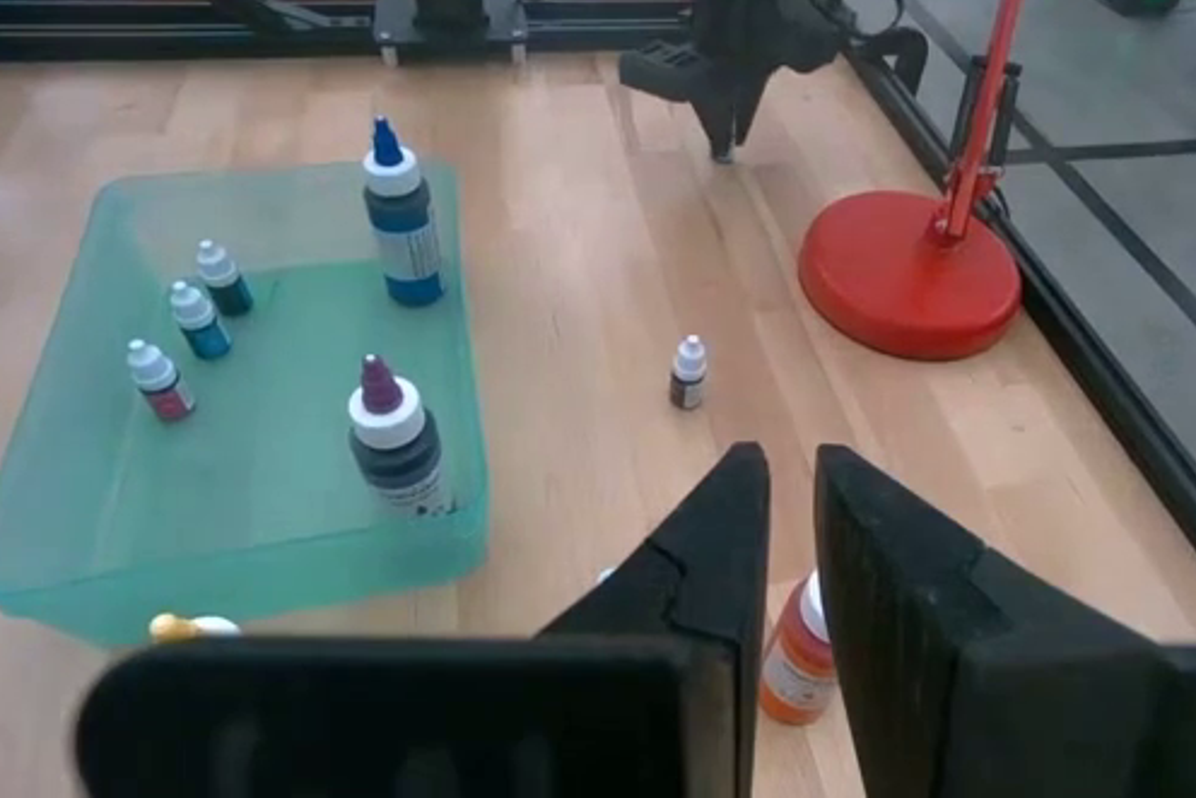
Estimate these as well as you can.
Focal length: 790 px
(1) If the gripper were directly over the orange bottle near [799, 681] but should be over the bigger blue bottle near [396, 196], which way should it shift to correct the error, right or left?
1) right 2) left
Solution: 2) left
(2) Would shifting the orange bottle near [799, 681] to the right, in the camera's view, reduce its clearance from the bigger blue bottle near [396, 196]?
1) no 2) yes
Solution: 1) no
